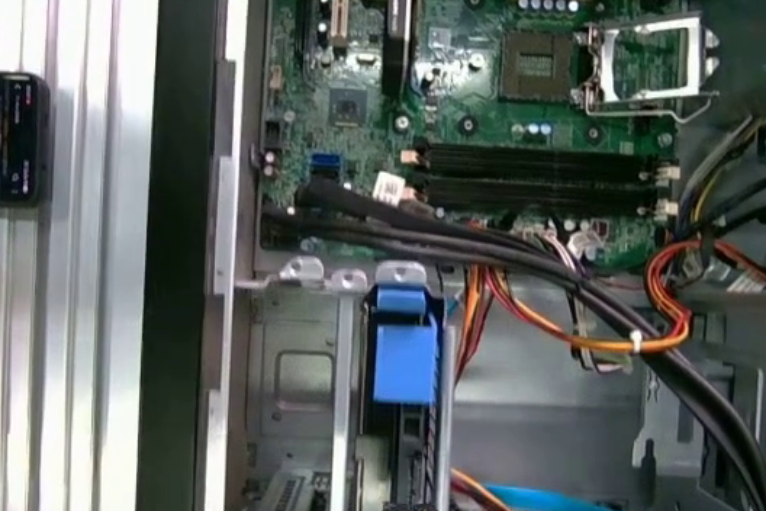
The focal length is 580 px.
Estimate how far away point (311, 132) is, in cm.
33.5
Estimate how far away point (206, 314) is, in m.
0.184
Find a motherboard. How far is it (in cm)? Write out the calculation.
Pixel: (431, 73)
Opposite edges: (265, 82), (659, 108)
Apparent size = sqrt((659 - 265)**2 + (108 - 82)**2) = 395 px
Real size ~ 22.9 cm
Distance = focal length * real size / apparent size = 580 * 22.9 / 395 = 33.6 cm
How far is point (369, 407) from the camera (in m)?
0.203
